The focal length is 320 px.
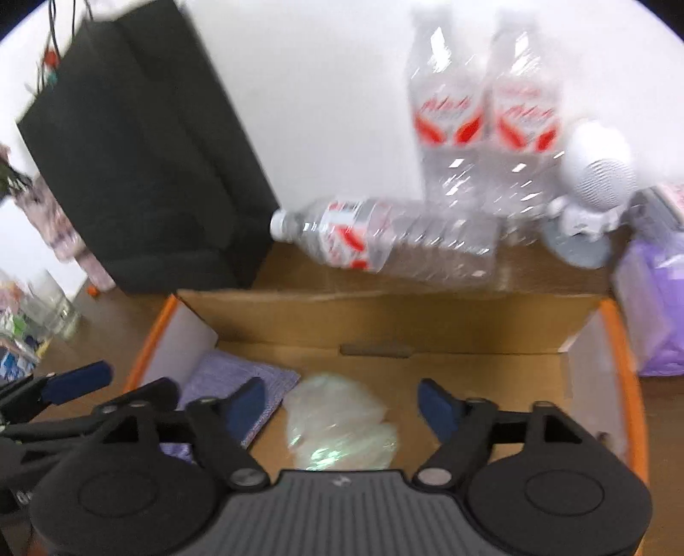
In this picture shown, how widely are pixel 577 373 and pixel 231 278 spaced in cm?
31.8

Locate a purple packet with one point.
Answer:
(654,308)

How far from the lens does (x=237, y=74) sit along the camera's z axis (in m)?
0.240

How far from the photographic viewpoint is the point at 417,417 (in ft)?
0.686

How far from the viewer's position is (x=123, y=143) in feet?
0.631

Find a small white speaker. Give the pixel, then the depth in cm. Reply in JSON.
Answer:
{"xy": [594, 193], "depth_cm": 19.2}

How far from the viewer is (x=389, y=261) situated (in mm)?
264

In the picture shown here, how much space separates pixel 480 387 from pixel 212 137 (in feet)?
1.037

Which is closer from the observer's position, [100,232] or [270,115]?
[270,115]

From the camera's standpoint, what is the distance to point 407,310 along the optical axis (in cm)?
19.9

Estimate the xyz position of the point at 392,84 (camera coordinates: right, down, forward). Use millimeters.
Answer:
(44, -199, 231)

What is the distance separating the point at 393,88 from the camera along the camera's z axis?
23.4cm

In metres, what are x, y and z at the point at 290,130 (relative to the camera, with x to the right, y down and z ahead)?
(-0.055, -0.184, 0.290)

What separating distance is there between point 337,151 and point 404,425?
0.266m

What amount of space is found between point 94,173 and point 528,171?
0.405 meters

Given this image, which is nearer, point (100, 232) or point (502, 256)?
point (502, 256)

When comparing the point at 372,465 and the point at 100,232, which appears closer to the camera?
the point at 372,465

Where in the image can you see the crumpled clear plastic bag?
(340, 428)

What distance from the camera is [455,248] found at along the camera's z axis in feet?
0.748

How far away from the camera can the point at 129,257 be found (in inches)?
13.04
